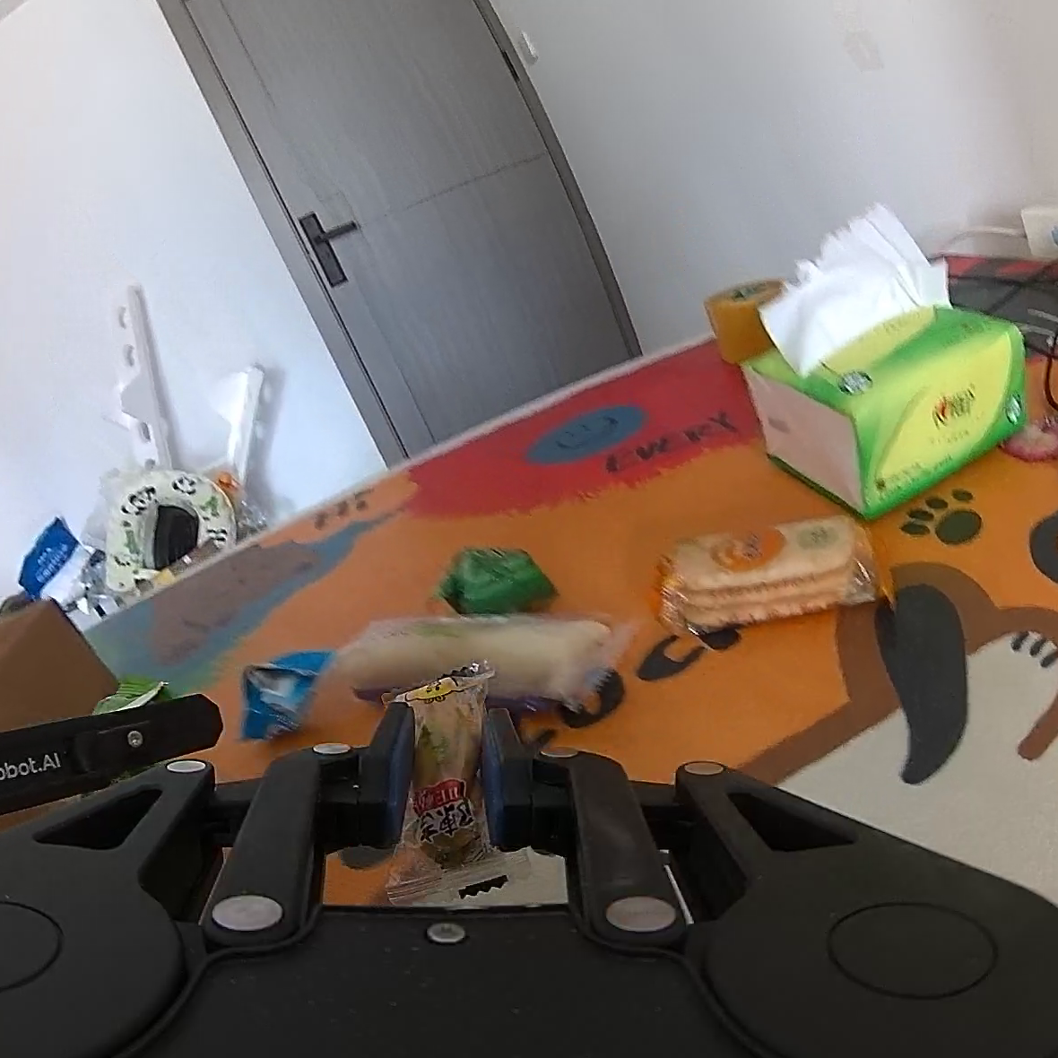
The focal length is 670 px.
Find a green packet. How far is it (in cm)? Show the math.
Pixel: (489, 582)
Edge pixels: (441, 581), (550, 581)
Span in pixels = 550 - 441 = 109 px
Real span ≈ 5.3 cm
Distance from the camera = focal length · real span / span in pixels = 670 · 5.3 / 109 = 32.6 cm
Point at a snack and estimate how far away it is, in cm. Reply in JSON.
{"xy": [728, 578], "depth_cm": 24.5}
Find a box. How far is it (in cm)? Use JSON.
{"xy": [927, 392], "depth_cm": 23.4}
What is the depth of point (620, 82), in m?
1.144
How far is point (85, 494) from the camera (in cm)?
196.1
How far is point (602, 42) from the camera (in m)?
1.093
